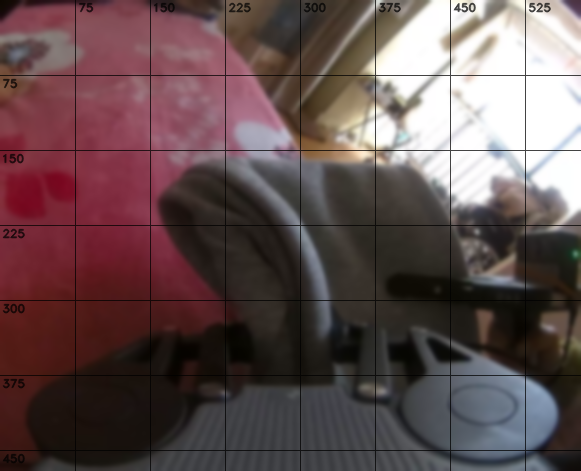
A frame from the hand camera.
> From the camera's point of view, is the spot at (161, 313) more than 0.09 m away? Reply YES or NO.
YES
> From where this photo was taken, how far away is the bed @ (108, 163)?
approximately 0.184 m
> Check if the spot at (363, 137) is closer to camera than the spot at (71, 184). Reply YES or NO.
NO
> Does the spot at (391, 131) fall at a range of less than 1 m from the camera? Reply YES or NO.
NO
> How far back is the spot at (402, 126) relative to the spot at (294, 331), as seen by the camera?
approximately 1.395 m
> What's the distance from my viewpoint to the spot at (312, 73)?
approximately 1.419 m
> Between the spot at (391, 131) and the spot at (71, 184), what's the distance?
approximately 2.561 m
